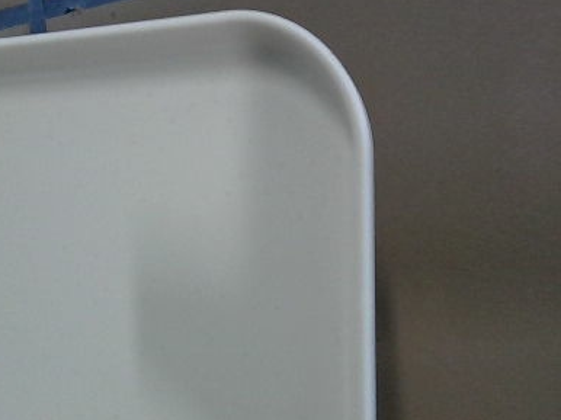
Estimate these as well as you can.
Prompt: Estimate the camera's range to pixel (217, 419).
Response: around 206 mm

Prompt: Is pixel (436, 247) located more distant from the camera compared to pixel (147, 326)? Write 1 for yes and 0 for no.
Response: 1

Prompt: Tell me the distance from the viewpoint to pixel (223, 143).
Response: around 211 mm

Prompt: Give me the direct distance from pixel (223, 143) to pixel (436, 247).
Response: around 87 mm

